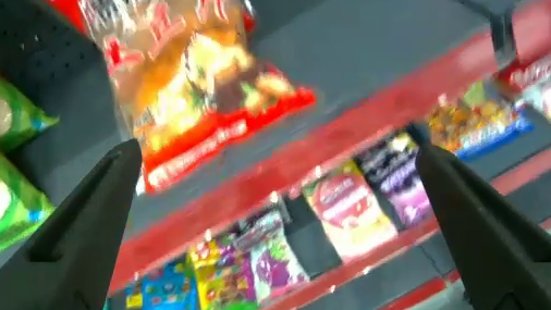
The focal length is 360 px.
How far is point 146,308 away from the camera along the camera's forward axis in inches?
26.61

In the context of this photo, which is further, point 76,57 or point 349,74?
point 76,57

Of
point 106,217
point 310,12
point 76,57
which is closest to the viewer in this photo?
point 106,217

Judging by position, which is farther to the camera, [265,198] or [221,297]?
[221,297]

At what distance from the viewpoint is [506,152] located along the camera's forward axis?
0.667 meters

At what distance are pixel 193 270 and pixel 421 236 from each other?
0.445 meters

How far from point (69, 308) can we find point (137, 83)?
280 mm

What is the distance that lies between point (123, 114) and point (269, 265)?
0.433m

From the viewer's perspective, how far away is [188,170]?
328 mm

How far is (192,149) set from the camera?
321 millimetres

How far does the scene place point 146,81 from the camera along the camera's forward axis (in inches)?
12.51

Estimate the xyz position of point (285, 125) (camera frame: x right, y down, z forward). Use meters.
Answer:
(0.009, -0.025, 0.323)

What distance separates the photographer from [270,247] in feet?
2.214

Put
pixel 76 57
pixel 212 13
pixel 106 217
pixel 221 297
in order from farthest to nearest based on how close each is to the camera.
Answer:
pixel 221 297 → pixel 76 57 → pixel 212 13 → pixel 106 217

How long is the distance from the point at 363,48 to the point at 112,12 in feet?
0.764

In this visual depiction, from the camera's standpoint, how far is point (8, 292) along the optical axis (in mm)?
65

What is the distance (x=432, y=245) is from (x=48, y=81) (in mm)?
962

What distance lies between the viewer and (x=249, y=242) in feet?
2.269

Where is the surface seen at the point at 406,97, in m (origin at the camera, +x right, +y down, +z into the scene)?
(0.113, -0.049, 0.321)

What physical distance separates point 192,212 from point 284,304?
420 millimetres

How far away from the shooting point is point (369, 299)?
96.8 centimetres

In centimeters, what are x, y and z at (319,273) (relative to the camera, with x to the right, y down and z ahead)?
(8.0, 21.8, 65.7)

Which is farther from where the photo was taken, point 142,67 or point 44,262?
point 142,67
